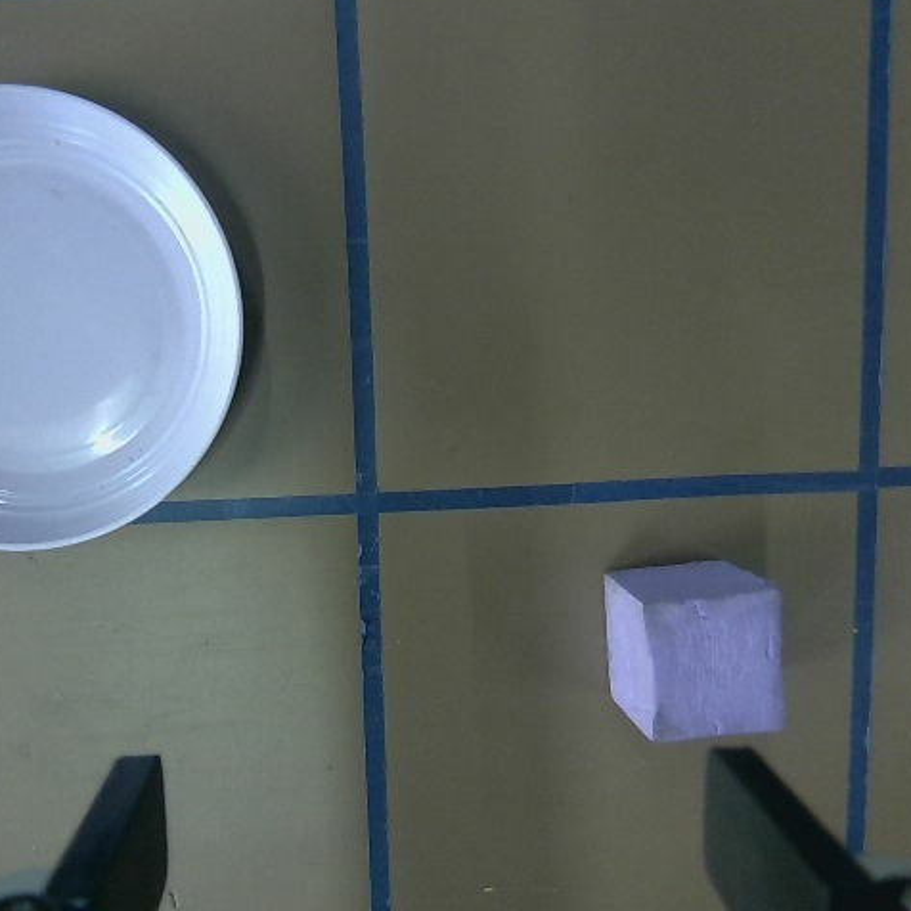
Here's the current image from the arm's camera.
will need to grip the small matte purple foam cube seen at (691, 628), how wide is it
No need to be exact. The small matte purple foam cube seen at (691, 628): about 3 inches.
